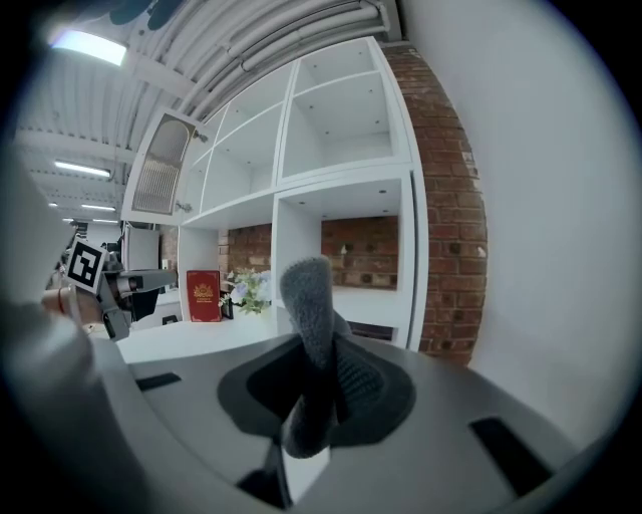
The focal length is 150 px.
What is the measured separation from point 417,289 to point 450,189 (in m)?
0.482

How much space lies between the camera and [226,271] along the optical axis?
0.905 m

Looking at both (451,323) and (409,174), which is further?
(451,323)

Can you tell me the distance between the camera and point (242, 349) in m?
0.068

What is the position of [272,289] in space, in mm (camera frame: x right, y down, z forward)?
(-114, 75, 330)

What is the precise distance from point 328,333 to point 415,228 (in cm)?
21.6

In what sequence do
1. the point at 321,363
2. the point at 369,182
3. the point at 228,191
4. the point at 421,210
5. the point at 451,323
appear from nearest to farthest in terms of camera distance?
the point at 321,363 < the point at 421,210 < the point at 369,182 < the point at 451,323 < the point at 228,191

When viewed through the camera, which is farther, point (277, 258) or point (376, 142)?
point (376, 142)

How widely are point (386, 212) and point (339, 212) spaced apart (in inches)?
5.33

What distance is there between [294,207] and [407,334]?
370mm

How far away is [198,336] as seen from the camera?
50.2 cm

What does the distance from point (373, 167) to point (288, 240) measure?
0.245m

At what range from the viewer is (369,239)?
0.544m

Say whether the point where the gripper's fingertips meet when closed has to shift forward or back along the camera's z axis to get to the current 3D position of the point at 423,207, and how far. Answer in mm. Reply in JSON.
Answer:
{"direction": "forward", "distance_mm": 102}

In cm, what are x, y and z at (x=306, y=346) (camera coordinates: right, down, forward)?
(-1.0, 5.9, 9.0)

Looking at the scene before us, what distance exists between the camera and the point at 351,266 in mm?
572

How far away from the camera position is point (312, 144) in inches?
17.33

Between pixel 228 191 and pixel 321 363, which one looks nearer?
pixel 321 363

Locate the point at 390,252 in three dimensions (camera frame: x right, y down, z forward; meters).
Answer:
(0.245, -0.016, 0.514)

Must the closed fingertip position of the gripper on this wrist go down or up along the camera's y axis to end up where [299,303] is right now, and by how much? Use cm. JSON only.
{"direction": "up", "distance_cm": 2.2}

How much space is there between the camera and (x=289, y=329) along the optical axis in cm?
35.0

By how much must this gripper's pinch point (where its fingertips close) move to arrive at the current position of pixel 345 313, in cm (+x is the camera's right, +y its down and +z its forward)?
(4.9, 5.1, 15.8)

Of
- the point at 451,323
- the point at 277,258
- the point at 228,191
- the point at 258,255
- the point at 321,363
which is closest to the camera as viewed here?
the point at 321,363

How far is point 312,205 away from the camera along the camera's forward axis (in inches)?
14.67

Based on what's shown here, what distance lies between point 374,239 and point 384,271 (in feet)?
0.403

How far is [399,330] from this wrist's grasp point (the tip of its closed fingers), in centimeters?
18.9

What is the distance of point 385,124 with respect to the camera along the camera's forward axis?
41.0 cm
